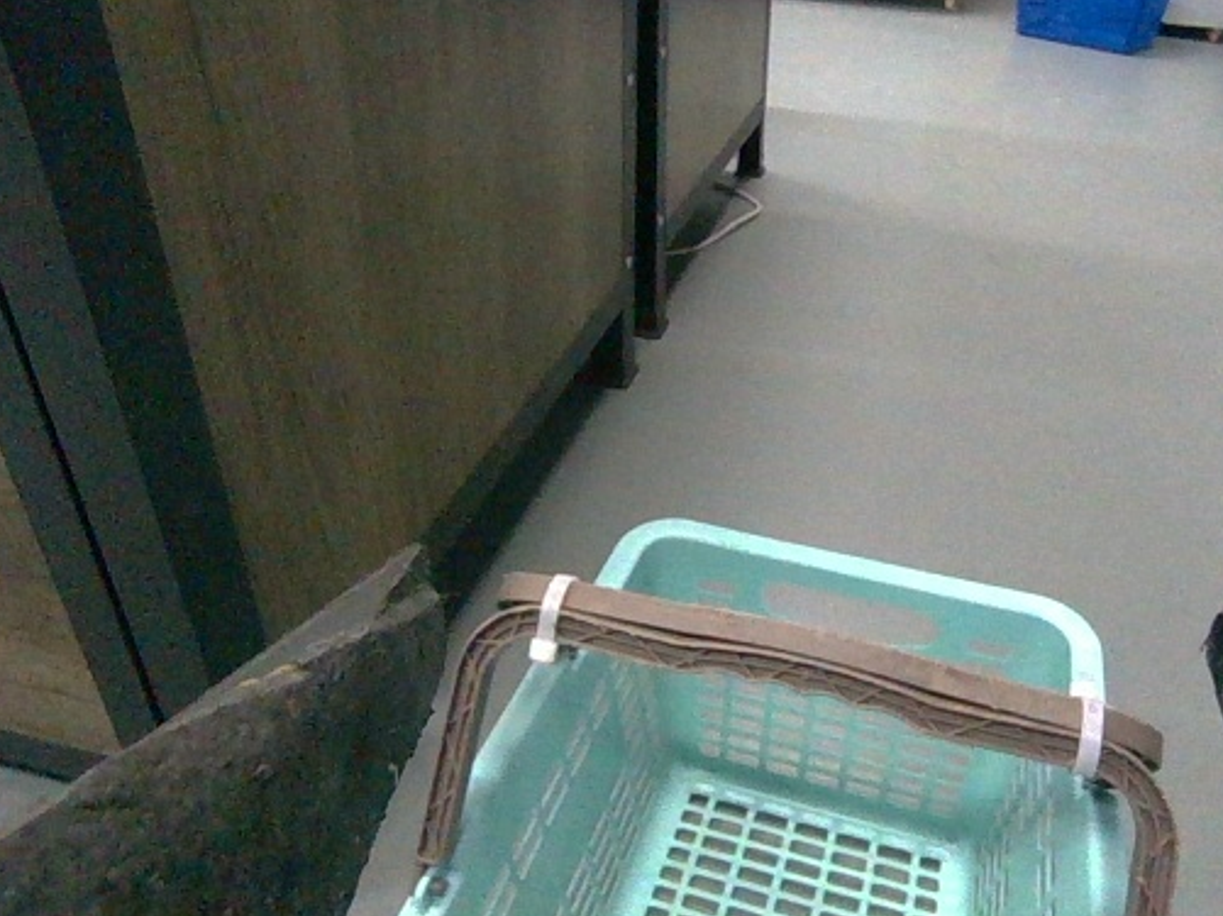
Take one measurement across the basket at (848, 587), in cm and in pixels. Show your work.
Physical size ≈ 27.8 cm
Edge pixels: (443, 736), (1160, 736)
Size in pixels = 1160 - 443 = 717 px
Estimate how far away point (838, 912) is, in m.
0.590
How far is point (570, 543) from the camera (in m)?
0.861
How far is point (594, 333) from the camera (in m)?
0.988
